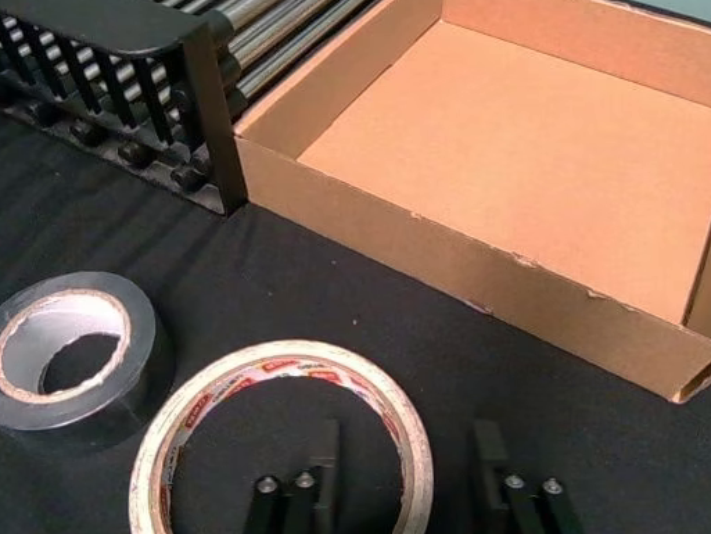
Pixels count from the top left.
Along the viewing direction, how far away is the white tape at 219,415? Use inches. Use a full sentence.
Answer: The white tape at 219,415 sits 7.6 inches from the camera.
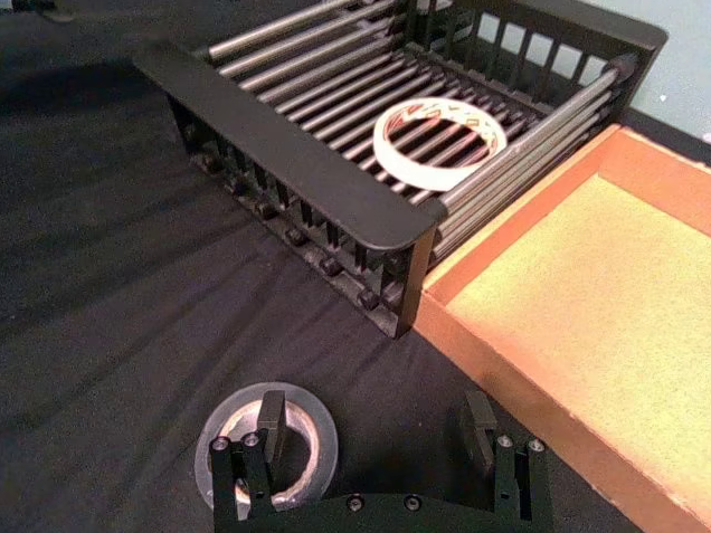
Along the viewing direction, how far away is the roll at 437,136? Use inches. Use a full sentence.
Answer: The roll at 437,136 sits 13.0 inches from the camera.
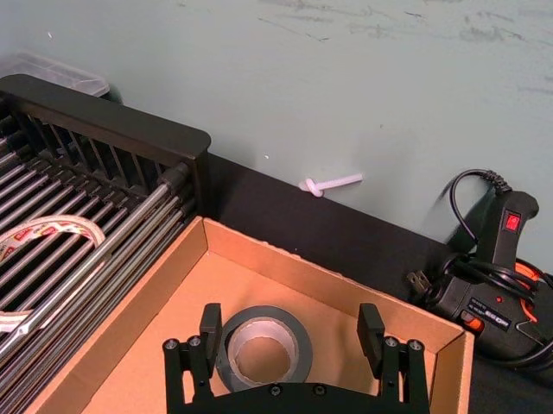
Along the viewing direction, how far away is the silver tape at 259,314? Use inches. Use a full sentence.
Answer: The silver tape at 259,314 sits 8.9 inches from the camera.
